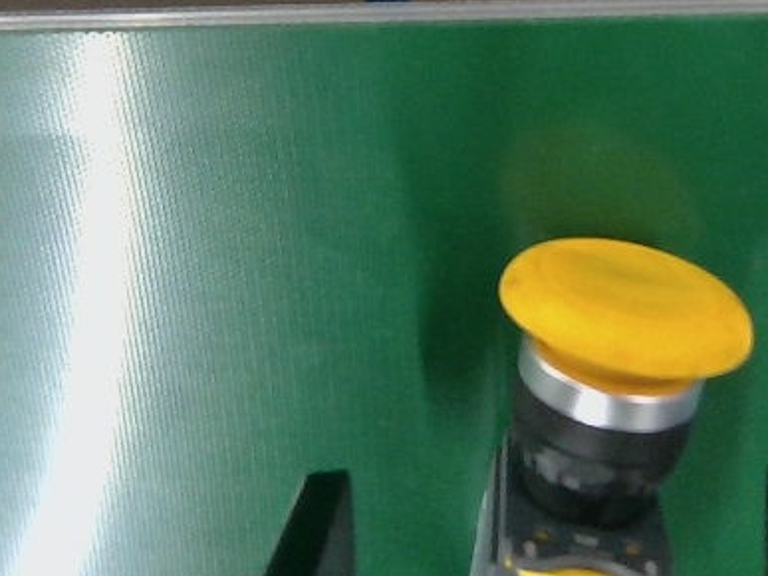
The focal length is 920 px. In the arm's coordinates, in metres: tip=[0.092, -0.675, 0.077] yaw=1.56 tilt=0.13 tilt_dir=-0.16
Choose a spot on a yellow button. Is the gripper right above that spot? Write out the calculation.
Yellow button: at (624, 314)
Where the gripper would land: (558, 513)
Offset right in the image ≈ 0.011 m
Offset up in the image ≈ 0.039 m
Image right, in the arm's axes = (cos(yaw), sin(yaw)) = (cos(1.56), sin(1.56)) = (0.011, 1.000)
Image up, in the arm's axes = (-sin(yaw), cos(yaw)) = (-1.000, 0.011)
Move = offset right · image right + offset up · image up = 0.011 · (0.011, 1.000) + 0.039 · (-1.000, 0.011) = (-0.039, 0.011) m
New position = tip + move = (0.092, -0.675) + (-0.039, 0.011) = (0.053, -0.664) m
Distance to move = √((-0.039)² + 0.011²) = 0.041 m
Lined up (within 0.02 m)? 0.041 ≥ 0.02, so no
